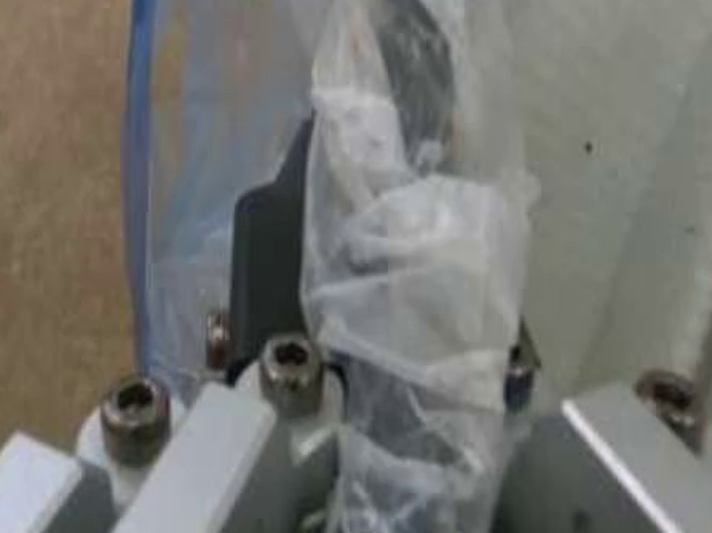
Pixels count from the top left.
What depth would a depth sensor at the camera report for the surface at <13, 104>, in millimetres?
Approx. 478 mm
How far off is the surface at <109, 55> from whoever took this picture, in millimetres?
Approx. 509 mm
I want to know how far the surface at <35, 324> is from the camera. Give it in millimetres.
Approx. 426 mm
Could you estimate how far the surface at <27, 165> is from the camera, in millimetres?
Approx. 463 mm
